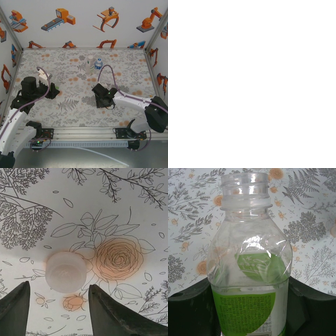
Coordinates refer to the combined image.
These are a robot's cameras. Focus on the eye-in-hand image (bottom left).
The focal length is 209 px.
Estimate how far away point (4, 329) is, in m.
0.08
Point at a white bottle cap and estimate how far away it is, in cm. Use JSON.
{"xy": [66, 272], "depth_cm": 15.9}
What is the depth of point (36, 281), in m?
0.18
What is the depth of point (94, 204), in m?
0.14
